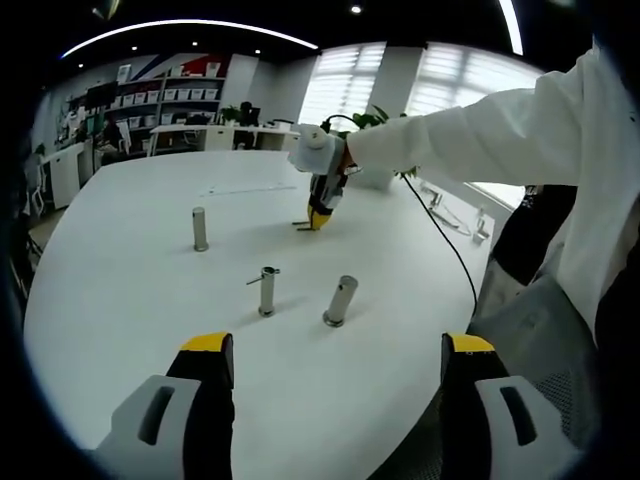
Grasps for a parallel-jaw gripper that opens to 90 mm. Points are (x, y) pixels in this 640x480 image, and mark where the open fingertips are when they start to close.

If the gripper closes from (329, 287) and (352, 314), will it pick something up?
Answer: Yes

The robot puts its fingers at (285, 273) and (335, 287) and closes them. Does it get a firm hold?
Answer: No

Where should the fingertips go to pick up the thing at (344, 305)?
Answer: [[324, 294], [358, 306]]

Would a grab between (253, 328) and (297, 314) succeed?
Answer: No

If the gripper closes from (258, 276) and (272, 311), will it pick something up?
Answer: Yes

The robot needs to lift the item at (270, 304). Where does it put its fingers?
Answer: [[245, 285], [287, 298]]

